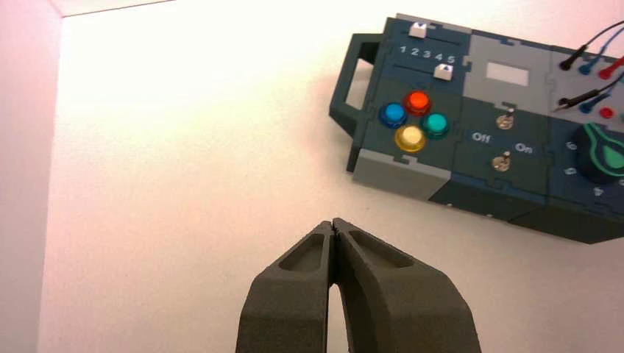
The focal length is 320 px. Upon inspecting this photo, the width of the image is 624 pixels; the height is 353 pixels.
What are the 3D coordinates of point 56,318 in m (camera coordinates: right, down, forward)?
(-0.297, 0.162, 0.367)

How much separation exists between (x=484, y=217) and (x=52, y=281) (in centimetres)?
54.1

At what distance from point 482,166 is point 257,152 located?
0.28 m

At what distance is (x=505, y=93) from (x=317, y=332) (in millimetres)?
402

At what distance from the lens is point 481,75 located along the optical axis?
1.253ft

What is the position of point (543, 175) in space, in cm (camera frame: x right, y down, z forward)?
(24.6, -0.4, 33.5)

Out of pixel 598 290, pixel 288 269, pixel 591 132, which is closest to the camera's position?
pixel 288 269

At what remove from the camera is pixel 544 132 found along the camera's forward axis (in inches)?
13.89

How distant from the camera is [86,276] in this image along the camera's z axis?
1.257 feet

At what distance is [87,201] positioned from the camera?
1.367ft

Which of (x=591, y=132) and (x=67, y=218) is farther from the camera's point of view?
(x=67, y=218)

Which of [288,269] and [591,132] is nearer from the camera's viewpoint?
[288,269]

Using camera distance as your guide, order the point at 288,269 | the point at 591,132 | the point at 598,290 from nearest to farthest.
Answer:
the point at 288,269
the point at 591,132
the point at 598,290

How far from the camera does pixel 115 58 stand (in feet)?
1.64

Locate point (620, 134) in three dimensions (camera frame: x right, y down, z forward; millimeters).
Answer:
(344, -50, 351)

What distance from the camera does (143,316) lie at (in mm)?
367

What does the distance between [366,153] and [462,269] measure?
7.45 inches

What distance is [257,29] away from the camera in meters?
0.52

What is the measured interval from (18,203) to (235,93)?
298 mm

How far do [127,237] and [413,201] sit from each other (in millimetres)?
368

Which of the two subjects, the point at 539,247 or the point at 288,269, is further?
the point at 539,247

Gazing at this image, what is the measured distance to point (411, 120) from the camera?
36.0 cm

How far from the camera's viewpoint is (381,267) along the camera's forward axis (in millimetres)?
90
